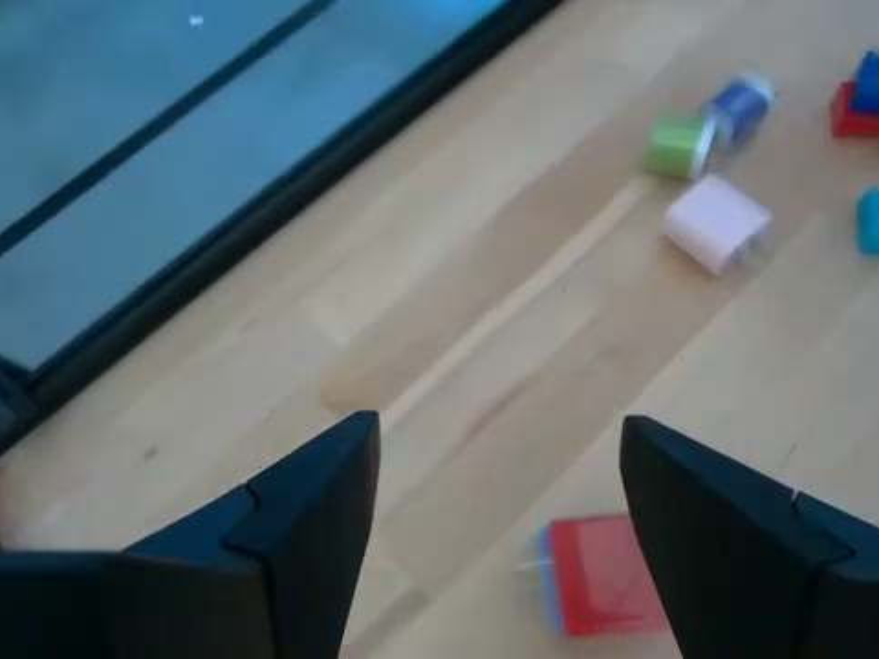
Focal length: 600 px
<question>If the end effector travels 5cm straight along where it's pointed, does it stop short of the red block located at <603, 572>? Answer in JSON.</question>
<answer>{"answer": true}</answer>
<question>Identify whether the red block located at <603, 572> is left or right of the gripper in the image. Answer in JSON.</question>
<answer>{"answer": "right"}</answer>
